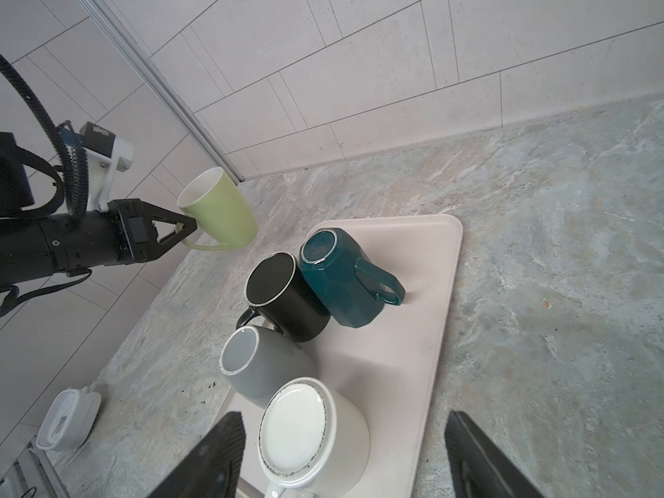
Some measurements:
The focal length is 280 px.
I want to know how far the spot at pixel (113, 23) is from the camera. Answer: 69.0 cm
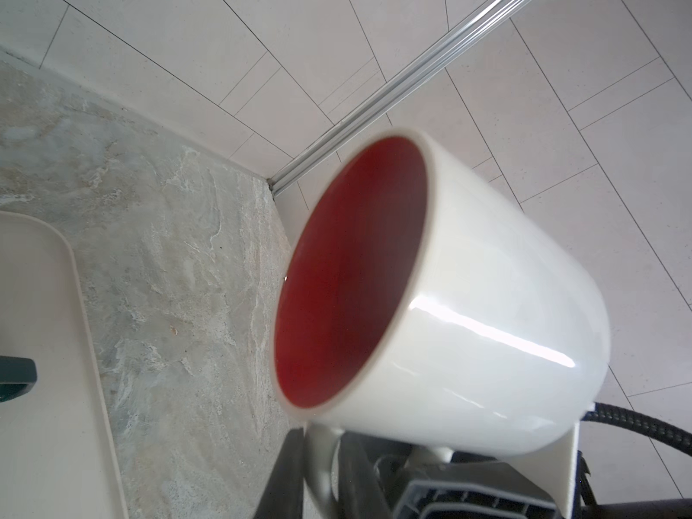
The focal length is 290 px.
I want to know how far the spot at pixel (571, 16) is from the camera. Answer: 54.5 cm
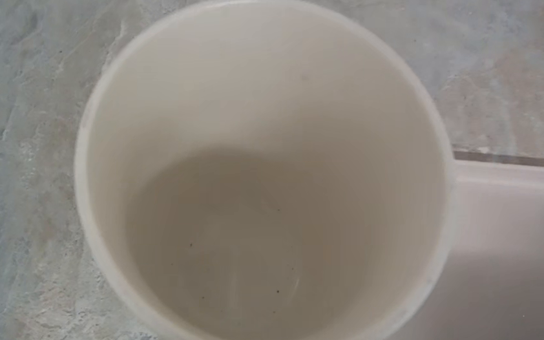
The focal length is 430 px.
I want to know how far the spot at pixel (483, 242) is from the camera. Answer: 28.4 cm
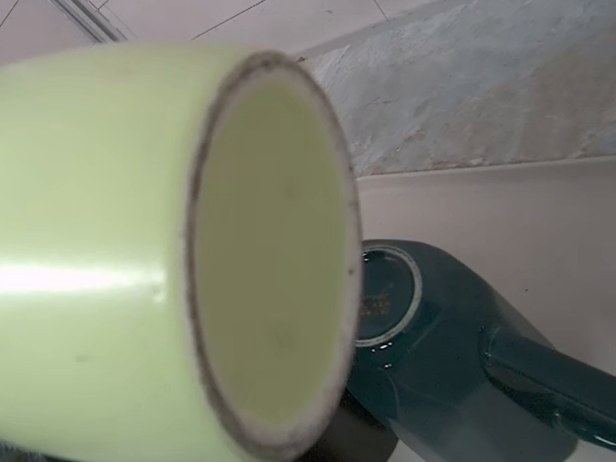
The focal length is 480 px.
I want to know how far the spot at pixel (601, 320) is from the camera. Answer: 31.1 cm
